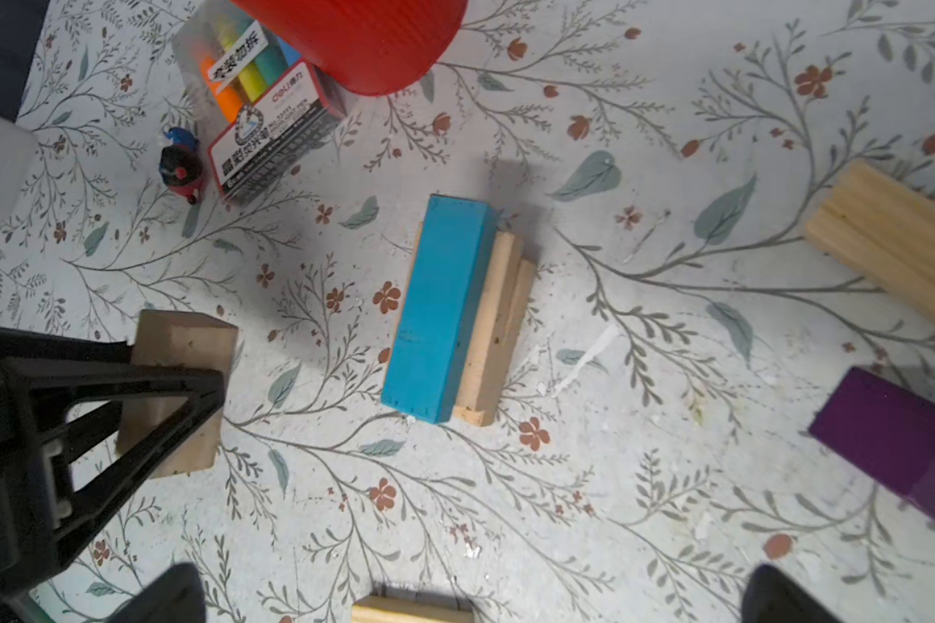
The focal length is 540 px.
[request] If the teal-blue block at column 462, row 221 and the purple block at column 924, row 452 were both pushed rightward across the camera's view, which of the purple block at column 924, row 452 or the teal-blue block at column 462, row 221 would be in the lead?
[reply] the purple block
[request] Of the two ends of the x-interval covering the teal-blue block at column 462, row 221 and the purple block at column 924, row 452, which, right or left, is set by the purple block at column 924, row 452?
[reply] right
